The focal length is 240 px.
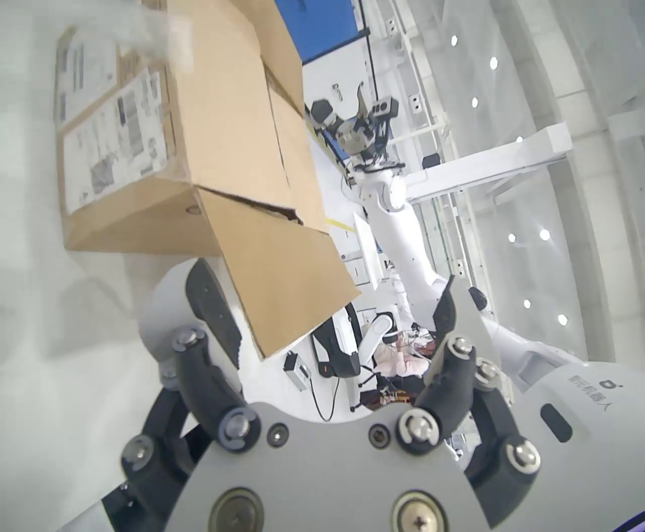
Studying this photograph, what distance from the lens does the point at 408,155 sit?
8523 millimetres

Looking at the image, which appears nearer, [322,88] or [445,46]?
[322,88]

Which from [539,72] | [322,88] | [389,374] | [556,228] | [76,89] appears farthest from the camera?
[556,228]

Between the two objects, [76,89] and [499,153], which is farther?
[499,153]

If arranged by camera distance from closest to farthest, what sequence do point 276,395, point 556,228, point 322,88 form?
point 276,395 → point 322,88 → point 556,228

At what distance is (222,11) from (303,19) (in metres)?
2.879

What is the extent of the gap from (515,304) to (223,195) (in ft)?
35.043

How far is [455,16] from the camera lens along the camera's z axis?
7.140 meters

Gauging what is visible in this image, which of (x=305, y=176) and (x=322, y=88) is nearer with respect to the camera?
(x=305, y=176)

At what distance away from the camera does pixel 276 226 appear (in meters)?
0.263

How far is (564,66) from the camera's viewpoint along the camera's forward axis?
574.0 centimetres

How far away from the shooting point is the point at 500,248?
8.638m

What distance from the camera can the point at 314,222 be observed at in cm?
38.1

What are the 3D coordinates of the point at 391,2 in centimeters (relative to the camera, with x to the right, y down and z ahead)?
(190.5, -816.0, 685.7)

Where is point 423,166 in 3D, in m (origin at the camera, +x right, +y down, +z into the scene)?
(3.157, -3.349, 8.045)

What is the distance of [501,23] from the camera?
6343 mm

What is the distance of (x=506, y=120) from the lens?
24.326ft

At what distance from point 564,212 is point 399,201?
9798 mm

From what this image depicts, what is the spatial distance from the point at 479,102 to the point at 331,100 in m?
7.273

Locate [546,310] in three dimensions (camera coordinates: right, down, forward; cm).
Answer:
(757.1, 154.4, 801.6)

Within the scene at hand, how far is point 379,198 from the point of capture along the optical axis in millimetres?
536

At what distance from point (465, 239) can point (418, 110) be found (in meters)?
4.952

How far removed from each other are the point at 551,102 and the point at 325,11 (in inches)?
305.18
